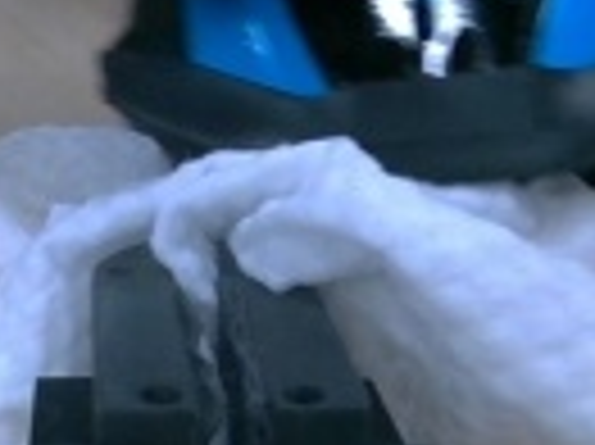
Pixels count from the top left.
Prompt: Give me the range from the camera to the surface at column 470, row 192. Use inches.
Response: 3.6 in

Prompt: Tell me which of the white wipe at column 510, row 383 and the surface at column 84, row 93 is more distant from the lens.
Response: the surface at column 84, row 93

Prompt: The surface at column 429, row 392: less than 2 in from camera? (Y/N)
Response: N

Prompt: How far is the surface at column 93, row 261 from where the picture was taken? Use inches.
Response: 3.8 in

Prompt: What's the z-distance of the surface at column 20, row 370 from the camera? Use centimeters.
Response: 9.4 cm

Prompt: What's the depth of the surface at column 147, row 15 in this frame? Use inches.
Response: 4.4 in

